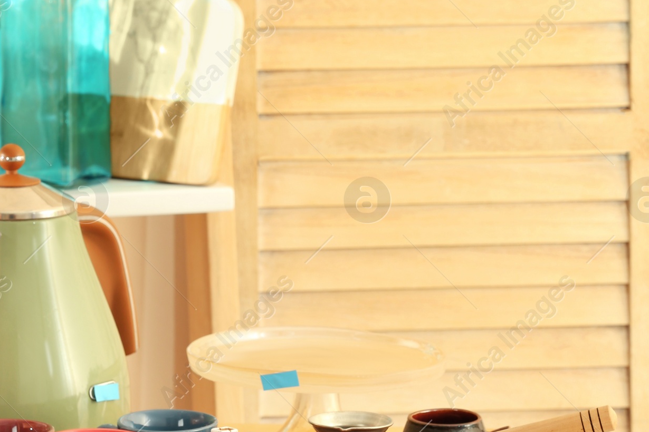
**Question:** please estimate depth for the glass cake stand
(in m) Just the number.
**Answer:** 1.57

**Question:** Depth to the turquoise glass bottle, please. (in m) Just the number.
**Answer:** 1.81

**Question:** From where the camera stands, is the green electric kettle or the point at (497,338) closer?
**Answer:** green electric kettle

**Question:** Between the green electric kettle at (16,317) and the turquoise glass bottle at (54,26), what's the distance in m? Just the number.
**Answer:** 0.33

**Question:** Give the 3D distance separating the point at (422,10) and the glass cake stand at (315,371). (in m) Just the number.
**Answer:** 0.58

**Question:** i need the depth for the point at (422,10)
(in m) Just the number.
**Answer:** 2.06

